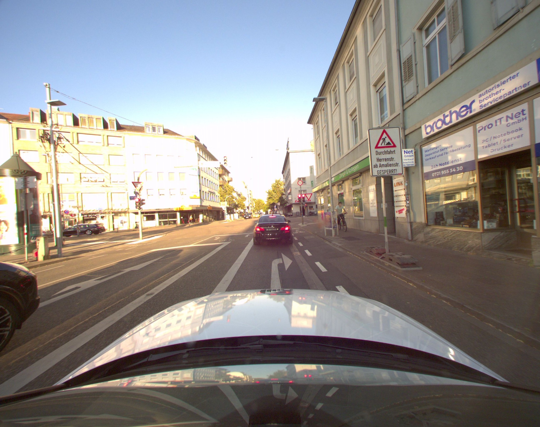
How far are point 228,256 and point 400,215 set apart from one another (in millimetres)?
6913

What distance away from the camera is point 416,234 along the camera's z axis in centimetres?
716

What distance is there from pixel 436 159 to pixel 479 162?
1.24 metres

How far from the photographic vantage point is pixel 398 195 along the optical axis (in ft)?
26.6

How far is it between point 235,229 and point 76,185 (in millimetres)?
30673

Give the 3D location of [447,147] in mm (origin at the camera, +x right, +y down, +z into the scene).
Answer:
(5004, -1828, 5813)

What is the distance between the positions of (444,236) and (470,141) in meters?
2.63

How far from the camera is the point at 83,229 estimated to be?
992 inches

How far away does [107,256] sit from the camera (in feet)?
30.4

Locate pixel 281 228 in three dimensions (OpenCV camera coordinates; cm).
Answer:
(33, 71, 905)

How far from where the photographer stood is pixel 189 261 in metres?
6.84

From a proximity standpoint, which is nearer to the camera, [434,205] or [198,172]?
[434,205]

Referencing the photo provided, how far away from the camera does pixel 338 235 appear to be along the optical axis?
10.4 meters

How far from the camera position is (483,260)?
176 inches

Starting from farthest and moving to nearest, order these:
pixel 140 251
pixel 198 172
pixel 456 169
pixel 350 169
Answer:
pixel 198 172, pixel 350 169, pixel 140 251, pixel 456 169

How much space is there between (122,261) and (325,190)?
16.0 meters

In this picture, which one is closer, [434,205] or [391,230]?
[434,205]

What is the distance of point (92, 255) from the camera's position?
10139mm

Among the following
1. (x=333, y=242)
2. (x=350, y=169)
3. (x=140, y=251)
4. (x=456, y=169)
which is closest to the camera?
(x=456, y=169)

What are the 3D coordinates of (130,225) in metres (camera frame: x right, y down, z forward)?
(-24.51, 2.25, 34.48)

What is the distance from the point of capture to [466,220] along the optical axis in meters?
6.00

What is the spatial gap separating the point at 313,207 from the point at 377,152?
45549 millimetres

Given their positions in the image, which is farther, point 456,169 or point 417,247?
point 417,247
